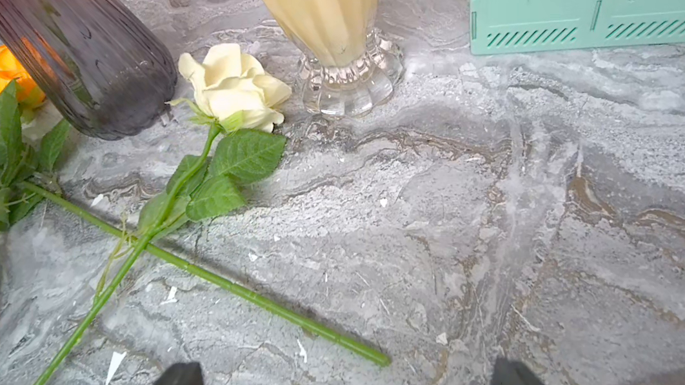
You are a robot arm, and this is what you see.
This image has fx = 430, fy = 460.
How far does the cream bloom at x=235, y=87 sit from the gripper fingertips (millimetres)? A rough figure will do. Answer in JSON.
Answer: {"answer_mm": 252}
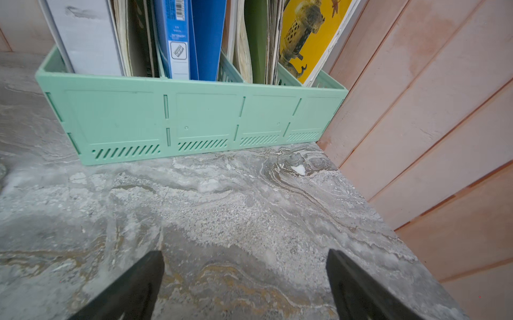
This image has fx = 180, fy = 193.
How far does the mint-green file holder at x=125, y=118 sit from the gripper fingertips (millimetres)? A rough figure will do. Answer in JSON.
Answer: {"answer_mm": 159}
